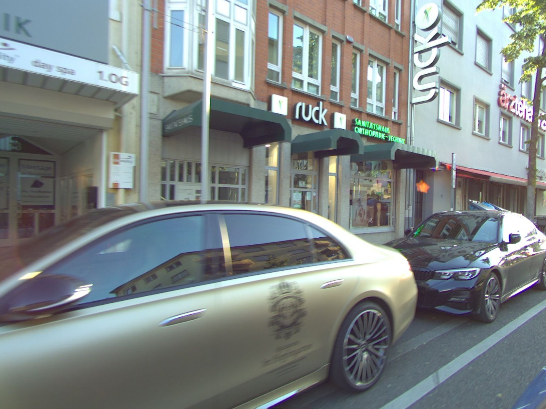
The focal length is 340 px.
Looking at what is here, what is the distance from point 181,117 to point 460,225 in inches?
218

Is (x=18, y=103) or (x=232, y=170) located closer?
(x=18, y=103)

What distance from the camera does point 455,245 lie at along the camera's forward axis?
184 inches

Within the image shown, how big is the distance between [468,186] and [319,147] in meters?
11.2

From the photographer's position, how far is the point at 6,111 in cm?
461

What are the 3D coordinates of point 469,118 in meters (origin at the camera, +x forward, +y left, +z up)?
(14.50, -8.55, 3.60)

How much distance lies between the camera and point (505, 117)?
17786mm

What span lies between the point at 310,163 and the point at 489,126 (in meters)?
12.0

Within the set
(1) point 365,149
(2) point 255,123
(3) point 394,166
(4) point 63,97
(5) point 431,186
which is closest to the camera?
(4) point 63,97

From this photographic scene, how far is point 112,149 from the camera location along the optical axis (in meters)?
5.78

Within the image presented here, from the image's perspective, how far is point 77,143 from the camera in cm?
763

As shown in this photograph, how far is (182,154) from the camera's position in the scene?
6.58m

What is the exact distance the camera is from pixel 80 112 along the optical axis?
507 centimetres

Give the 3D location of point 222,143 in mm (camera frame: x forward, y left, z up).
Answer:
(7091, 1053, 1232)

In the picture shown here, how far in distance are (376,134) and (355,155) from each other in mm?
1140

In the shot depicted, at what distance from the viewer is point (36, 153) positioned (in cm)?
962

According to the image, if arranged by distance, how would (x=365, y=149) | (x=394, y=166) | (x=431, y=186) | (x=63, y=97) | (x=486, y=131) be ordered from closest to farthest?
1. (x=63, y=97)
2. (x=365, y=149)
3. (x=394, y=166)
4. (x=431, y=186)
5. (x=486, y=131)

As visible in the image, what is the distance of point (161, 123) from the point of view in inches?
244

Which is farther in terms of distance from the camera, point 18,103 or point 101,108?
point 101,108

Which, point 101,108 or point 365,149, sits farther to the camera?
point 365,149

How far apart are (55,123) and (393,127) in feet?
30.3

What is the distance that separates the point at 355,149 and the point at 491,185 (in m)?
12.8

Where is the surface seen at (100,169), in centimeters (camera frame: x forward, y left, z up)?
(577, 290, 57)
